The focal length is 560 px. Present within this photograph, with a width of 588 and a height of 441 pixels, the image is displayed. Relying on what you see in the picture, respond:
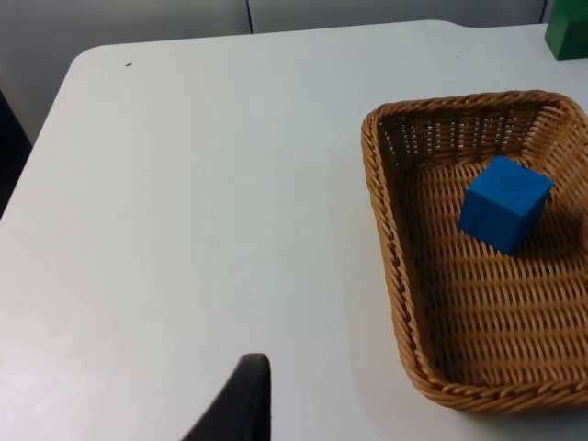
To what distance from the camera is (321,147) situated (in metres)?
0.600

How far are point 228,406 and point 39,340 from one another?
1.435ft

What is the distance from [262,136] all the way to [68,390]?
321mm

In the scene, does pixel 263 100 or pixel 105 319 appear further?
pixel 263 100

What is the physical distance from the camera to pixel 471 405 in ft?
1.123

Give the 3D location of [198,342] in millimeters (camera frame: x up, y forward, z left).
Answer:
(-90, 456, 79)

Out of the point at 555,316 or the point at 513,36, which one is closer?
the point at 555,316

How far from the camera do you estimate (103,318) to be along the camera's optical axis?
48.0 centimetres

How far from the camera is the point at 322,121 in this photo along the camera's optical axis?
0.627 m

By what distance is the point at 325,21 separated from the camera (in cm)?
80.2

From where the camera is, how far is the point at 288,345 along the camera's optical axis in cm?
44.7

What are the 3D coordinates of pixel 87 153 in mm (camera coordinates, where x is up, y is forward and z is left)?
(85, 624, 231)

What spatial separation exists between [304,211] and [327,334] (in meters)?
0.137

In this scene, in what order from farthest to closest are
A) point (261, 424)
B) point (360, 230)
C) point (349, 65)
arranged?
point (349, 65) > point (360, 230) > point (261, 424)

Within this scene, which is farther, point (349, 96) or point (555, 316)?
point (349, 96)

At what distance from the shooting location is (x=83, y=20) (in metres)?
0.812

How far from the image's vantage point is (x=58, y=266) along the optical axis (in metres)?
0.521

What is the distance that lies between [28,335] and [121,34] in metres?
0.515

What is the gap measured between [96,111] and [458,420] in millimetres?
526

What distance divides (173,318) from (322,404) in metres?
0.147

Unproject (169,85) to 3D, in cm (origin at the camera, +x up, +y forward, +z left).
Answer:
(17.9, 69.9, 15.8)

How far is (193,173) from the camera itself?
1.934ft

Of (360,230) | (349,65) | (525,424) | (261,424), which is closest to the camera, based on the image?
(261,424)
